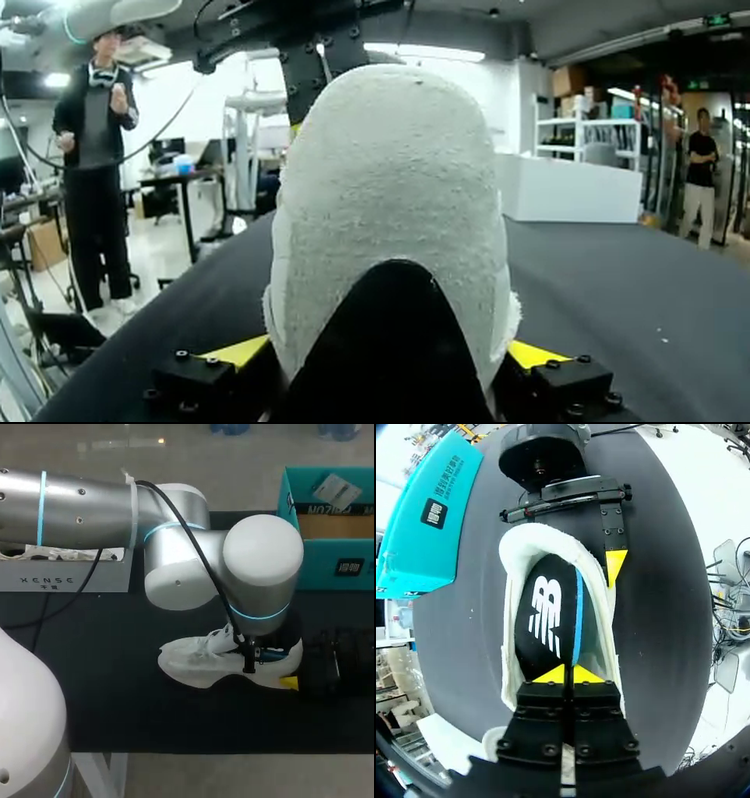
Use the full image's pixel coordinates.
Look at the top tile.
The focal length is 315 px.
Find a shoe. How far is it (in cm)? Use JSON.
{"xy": [390, 176], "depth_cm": 6.9}
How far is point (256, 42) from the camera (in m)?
0.137
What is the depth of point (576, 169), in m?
0.433
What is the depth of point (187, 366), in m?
0.067
